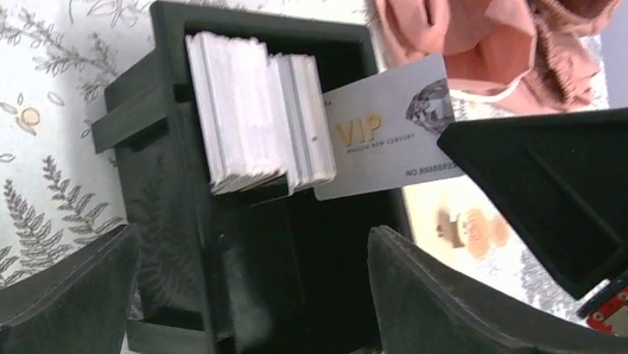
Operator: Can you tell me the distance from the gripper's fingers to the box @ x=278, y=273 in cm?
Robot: Distance is 14.6 centimetres.
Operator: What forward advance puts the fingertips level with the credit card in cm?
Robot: Around 8.4 centimetres forward.
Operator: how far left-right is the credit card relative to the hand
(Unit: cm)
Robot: Maybe 5.6 centimetres to the right.
